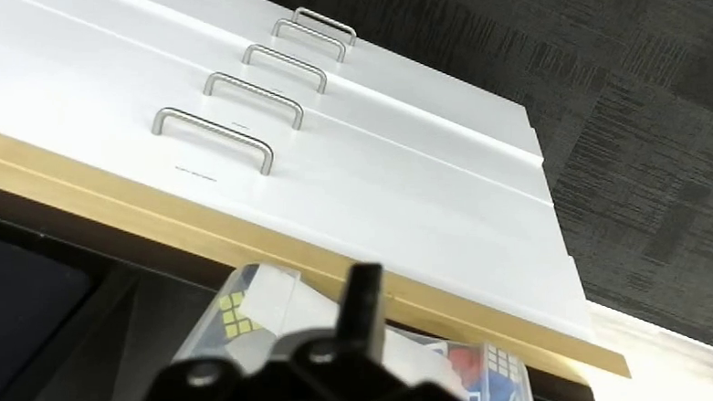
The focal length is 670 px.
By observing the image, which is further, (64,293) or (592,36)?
(592,36)

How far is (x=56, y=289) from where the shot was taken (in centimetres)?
48.6

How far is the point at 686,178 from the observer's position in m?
1.393

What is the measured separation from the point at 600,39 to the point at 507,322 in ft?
3.052

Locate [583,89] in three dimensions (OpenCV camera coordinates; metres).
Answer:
(0.471, -0.232, 1.350)

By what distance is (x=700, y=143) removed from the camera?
1.358 meters

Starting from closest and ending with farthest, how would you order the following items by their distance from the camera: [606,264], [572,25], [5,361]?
[5,361] → [572,25] → [606,264]

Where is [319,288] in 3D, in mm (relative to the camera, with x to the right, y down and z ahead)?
(-29, 71, 545)

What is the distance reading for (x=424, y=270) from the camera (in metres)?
0.594

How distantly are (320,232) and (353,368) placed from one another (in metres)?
0.484

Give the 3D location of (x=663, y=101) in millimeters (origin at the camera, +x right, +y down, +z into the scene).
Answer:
(638, -207, 1335)

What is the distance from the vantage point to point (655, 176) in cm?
140.2

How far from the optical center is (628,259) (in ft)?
4.893

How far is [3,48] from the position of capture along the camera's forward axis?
27.89 inches

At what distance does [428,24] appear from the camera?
1346mm

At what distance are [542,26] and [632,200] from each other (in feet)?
1.437

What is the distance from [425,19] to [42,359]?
3.513 ft

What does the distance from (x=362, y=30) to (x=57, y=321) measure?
1.022m

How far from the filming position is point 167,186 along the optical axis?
581mm

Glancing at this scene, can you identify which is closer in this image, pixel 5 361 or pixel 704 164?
pixel 5 361

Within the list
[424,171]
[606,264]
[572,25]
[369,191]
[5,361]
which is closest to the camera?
[5,361]

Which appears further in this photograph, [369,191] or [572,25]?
[572,25]

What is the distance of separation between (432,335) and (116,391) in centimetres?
25.0
